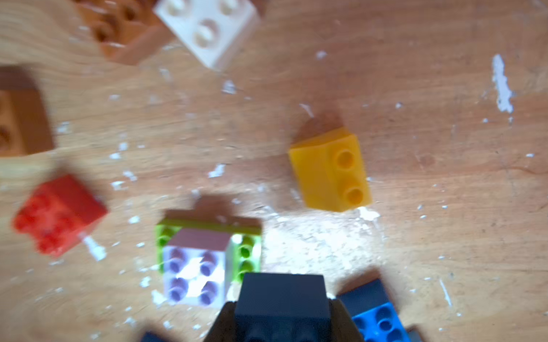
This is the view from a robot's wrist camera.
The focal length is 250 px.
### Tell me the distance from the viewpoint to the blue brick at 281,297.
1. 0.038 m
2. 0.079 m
2. 0.079 m

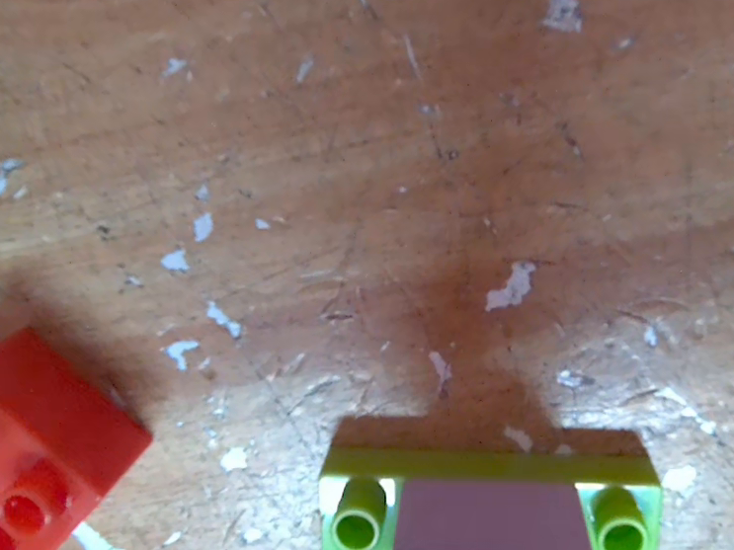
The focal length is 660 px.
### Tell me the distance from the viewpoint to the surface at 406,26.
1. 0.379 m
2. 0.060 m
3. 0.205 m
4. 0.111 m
4. 0.111 m

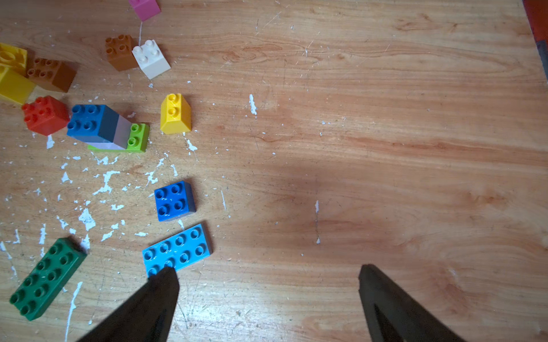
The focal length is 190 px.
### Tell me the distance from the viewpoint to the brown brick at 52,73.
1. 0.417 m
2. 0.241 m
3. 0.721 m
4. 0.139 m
2. 0.241 m

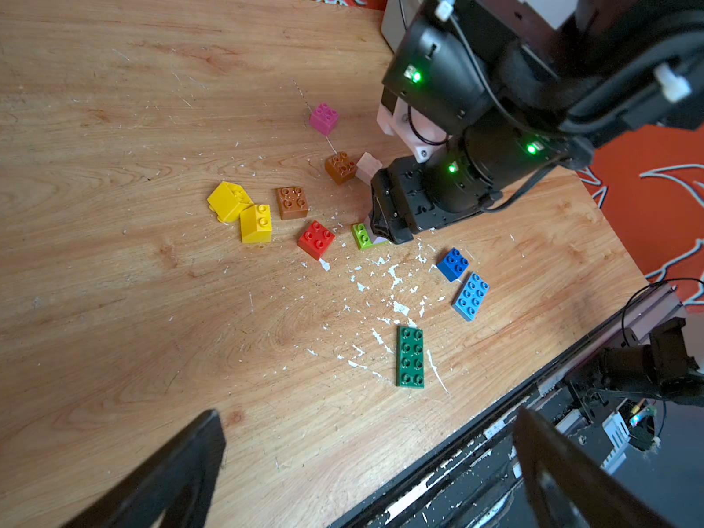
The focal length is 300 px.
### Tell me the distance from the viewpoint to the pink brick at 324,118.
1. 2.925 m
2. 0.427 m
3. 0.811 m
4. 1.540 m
2. 0.427 m

